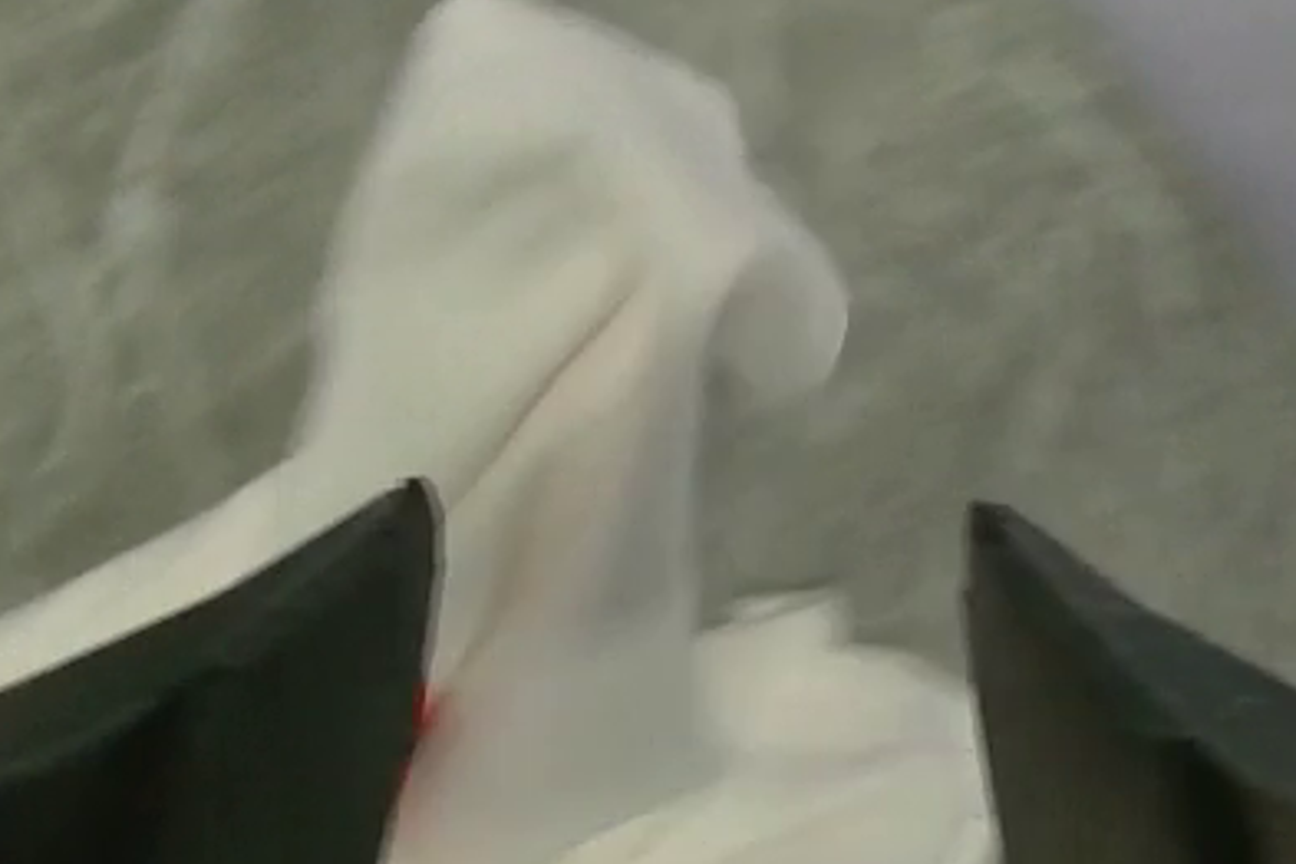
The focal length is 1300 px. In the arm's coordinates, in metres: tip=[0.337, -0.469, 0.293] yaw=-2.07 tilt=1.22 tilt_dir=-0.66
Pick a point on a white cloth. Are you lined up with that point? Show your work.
White cloth: pixel (684, 862)
Going straight down, the gripper lands at: (373, 675)
Offset right in the image ≈ 0.096 m
Offset up in the image ≈ -0.053 m
Image right, in the arm's axes = (cos(yaw), sin(yaw)) = (cos(-2.07), sin(-2.07)) = (-0.479, -0.878)
Image up, in the arm's axes = (-sin(yaw), cos(yaw)) = (0.878, -0.479)
Move = offset right × image right + offset up × image up = 0.096 × (-0.479, -0.878) + (-0.053) × (0.878, -0.479) = (-0.093, -0.059) m
New position = tip + move = (0.337, -0.469) + (-0.093, -0.059) = (0.244, -0.528) m
Distance to move = √((-0.093)² + (-0.059)²) = 0.110 m
Lined up (within 0.02 m)? 0.110 ≥ 0.02, so no
